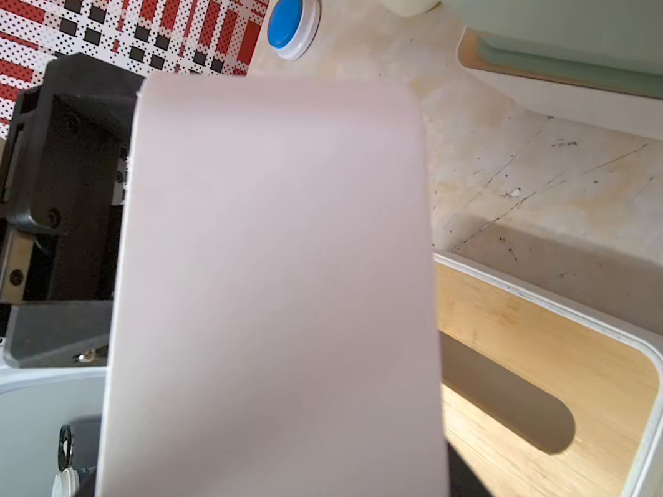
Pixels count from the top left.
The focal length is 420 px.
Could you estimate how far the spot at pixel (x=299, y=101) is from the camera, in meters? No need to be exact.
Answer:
Approximately 0.08 meters.
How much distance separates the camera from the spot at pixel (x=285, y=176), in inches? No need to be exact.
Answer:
Approximately 3 inches.
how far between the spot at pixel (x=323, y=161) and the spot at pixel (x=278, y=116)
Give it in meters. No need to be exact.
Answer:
Approximately 0.01 meters.
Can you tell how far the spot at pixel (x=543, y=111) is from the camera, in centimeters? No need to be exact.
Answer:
Approximately 34 centimeters.
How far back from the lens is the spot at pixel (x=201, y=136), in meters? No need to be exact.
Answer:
Approximately 0.07 meters.
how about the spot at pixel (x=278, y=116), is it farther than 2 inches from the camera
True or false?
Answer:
True.
